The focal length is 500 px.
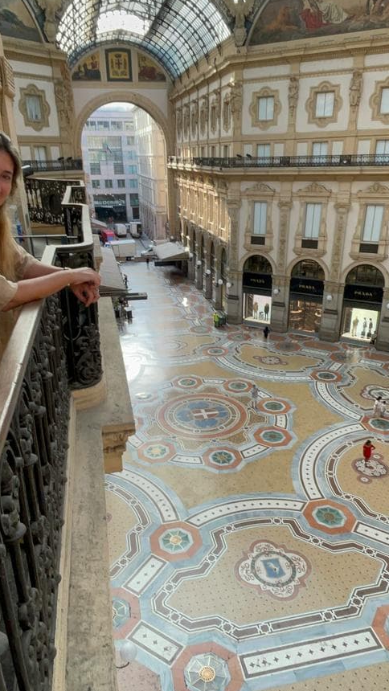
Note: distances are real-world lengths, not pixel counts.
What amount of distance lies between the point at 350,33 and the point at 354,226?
7.18 metres

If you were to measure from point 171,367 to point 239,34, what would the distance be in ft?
48.2

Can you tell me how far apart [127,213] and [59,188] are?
172ft

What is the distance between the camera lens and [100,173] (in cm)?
6311

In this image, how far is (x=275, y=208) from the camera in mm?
22622

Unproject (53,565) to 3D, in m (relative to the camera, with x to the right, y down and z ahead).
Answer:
(-0.66, 1.03, 2.30)

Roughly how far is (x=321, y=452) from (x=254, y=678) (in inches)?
275

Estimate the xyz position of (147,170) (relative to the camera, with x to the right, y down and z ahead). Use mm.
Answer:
(-4950, -18376, 53033)

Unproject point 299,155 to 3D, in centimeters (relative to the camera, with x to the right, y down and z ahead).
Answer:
(453, -817, 2169)

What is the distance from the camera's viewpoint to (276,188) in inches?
879

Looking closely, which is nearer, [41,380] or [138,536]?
[41,380]

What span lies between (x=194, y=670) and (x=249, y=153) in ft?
68.3

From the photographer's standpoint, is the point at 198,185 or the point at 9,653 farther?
the point at 198,185

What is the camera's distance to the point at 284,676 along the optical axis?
25.8ft

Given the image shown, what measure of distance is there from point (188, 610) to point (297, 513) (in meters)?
3.71

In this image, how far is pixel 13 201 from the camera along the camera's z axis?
10.3 metres

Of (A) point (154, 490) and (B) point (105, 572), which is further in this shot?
(A) point (154, 490)

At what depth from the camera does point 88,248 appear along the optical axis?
13.2ft

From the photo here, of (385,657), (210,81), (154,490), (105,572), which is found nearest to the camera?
(105,572)

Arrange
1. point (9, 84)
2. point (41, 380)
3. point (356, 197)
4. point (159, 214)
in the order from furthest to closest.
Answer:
point (159, 214) > point (356, 197) > point (9, 84) > point (41, 380)

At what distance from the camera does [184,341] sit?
894 inches

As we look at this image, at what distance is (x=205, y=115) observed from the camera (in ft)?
92.3

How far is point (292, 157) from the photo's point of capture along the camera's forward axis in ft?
70.8
